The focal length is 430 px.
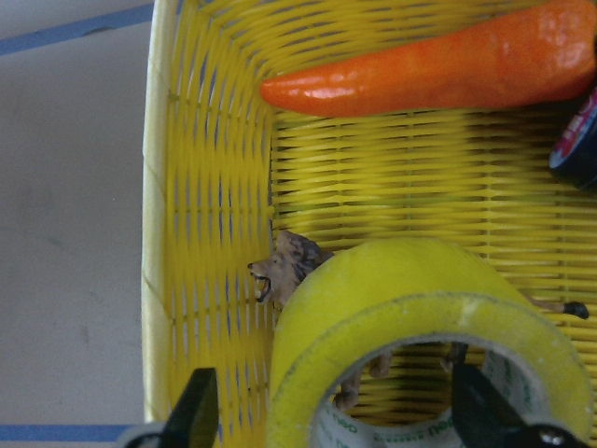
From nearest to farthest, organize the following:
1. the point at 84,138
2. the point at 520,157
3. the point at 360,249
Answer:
the point at 360,249
the point at 520,157
the point at 84,138

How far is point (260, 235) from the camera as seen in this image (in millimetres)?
217

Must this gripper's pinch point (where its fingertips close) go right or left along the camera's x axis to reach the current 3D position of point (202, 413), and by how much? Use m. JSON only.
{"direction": "left", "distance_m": 0.042}

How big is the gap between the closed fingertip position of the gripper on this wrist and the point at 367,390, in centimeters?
5.9

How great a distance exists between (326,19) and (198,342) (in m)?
0.15

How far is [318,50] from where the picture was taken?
8.02 inches

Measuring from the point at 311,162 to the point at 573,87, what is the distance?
4.47 inches

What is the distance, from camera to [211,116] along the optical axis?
7.68 inches

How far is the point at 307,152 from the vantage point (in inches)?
8.53

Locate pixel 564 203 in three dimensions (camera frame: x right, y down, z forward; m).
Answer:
(0.118, -0.010, 0.192)

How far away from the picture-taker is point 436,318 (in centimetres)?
12.8

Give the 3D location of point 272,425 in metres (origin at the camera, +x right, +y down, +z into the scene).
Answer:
(-0.009, 0.066, 0.144)

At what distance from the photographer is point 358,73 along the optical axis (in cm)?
18.3

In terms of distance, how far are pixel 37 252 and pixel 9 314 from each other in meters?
0.04

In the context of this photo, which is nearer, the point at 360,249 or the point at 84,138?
the point at 360,249

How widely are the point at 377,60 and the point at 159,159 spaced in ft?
0.32

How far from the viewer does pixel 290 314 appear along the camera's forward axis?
0.537ft

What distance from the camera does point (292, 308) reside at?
6.50 inches

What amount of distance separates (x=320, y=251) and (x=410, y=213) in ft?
0.16

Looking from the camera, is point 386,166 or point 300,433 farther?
point 386,166

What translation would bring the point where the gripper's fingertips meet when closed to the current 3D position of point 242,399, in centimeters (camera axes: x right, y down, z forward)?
(-3.9, 2.2, 3.8)

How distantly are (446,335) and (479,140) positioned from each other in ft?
0.36

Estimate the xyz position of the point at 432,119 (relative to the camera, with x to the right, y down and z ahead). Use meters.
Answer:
(0.062, -0.050, 0.204)

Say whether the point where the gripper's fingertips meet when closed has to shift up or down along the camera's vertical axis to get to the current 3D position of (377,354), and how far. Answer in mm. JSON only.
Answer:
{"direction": "up", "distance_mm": 18}

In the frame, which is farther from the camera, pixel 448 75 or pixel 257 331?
pixel 257 331

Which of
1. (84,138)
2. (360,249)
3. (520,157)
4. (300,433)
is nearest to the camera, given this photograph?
(300,433)

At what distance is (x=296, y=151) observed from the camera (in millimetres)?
218
